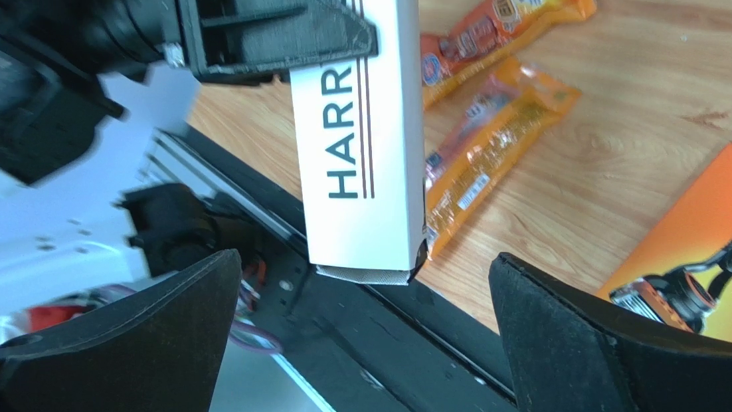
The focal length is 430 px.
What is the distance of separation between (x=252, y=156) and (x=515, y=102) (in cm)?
33.8

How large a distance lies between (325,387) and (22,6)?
1.228 feet

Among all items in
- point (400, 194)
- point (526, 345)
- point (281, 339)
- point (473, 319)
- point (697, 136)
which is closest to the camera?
point (526, 345)

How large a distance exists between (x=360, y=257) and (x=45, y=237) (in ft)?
1.027

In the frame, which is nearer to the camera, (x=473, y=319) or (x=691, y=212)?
(x=691, y=212)

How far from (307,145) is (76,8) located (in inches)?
6.21

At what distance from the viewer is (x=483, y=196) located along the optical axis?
13.72 inches

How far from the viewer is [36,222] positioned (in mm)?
629

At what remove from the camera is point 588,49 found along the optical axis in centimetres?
33.2

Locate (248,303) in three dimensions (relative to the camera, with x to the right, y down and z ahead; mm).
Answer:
(-137, 114, 500)

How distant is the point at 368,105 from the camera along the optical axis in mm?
195

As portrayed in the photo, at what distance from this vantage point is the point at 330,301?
0.441 metres

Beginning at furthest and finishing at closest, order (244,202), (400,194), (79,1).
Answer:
(244,202) → (79,1) → (400,194)

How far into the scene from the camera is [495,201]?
0.357 m

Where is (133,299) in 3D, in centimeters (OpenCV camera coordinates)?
(-5.5, 2.2, 10.1)

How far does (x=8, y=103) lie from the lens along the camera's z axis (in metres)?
0.240

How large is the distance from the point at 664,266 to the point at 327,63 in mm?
239

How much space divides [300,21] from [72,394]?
6.72 inches

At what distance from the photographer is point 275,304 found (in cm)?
47.7

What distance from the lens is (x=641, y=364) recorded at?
0.219ft

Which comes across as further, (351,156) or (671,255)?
(671,255)

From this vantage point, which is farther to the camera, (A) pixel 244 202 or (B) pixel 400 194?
(A) pixel 244 202

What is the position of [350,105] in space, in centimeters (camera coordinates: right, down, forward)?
(-0.7, -4.6, 19.8)
